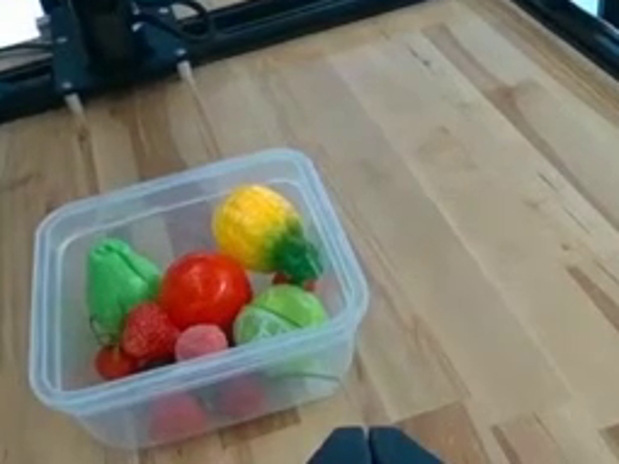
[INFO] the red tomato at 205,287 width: 5 centimeters.
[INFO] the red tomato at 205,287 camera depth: 43 centimeters.
